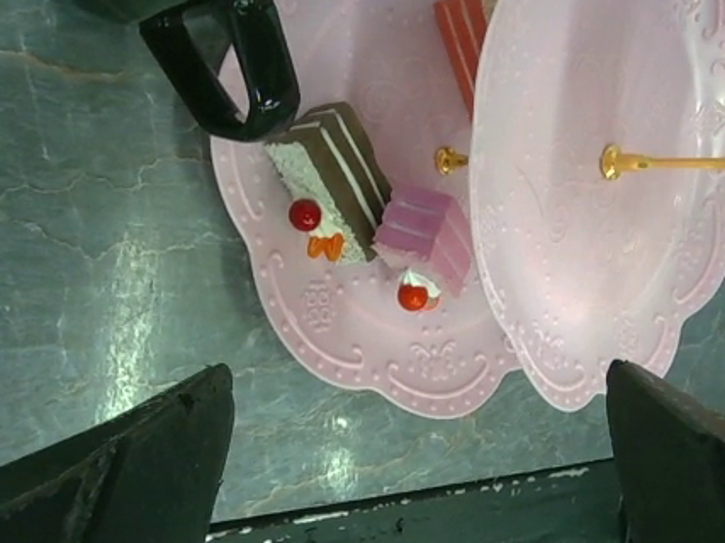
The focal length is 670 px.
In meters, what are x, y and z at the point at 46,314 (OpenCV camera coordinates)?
(-0.116, 0.016, 0.255)

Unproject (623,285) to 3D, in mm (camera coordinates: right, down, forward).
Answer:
(117, 6, 289)

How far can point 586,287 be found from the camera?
271 millimetres

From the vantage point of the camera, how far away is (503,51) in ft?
0.662

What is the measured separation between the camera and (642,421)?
0.120m

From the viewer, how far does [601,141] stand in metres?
0.262

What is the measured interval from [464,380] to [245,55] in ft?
0.748

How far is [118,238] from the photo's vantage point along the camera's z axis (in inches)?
10.49

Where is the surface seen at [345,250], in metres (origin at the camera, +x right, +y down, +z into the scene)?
(-0.007, -0.009, 0.298)

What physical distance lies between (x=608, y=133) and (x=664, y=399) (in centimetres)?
17.6

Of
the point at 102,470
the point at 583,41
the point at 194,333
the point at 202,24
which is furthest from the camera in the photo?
the point at 194,333

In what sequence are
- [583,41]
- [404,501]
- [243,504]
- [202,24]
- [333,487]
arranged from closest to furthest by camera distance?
1. [583,41]
2. [202,24]
3. [243,504]
4. [333,487]
5. [404,501]

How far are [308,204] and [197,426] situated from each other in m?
0.165

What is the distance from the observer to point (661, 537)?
4.30 inches

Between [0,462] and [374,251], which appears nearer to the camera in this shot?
[0,462]

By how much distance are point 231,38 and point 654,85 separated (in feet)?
0.604

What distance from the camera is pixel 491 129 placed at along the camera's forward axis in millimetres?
208

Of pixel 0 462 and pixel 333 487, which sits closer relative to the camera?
pixel 0 462

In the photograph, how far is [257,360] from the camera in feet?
1.003

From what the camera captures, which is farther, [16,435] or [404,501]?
[404,501]

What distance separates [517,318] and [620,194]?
8.4 cm

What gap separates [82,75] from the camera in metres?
0.254

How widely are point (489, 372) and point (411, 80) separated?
0.163m
